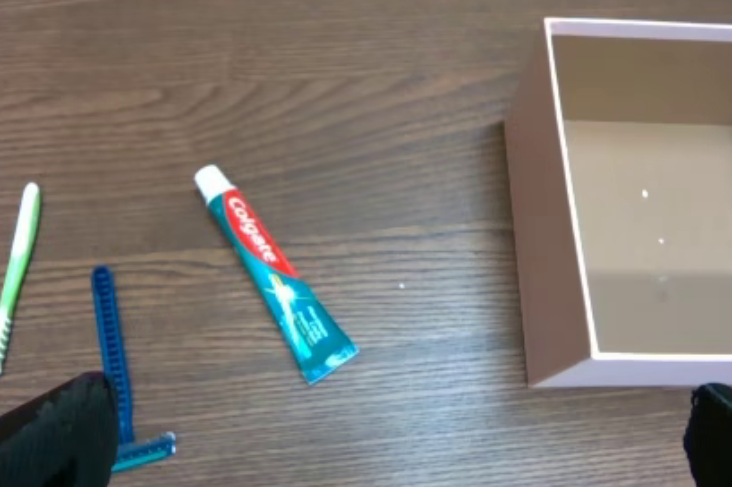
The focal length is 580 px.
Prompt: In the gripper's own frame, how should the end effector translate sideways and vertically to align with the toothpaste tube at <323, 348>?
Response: 1.8 in left and 5.8 in down

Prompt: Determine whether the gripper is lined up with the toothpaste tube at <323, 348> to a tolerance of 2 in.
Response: No

